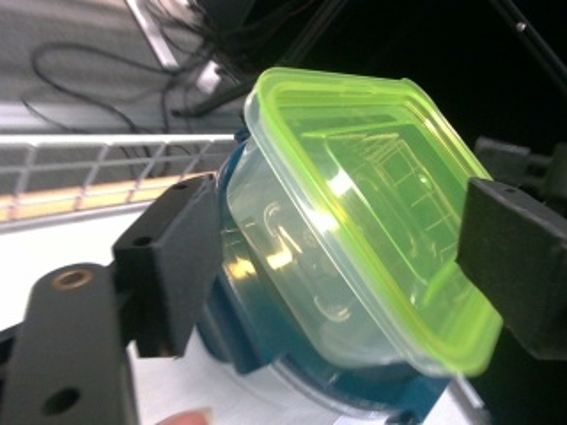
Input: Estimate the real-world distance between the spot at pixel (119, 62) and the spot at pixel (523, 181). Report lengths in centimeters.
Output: ~164.0 centimeters
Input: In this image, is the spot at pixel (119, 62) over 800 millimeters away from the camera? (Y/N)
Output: Y
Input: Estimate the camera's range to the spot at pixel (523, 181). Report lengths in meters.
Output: ~0.235 meters
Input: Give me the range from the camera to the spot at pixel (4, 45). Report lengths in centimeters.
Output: ~128.3 centimeters
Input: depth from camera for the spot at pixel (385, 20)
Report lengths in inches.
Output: ~51.7 inches
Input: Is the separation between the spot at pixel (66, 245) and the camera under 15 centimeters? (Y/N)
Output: N
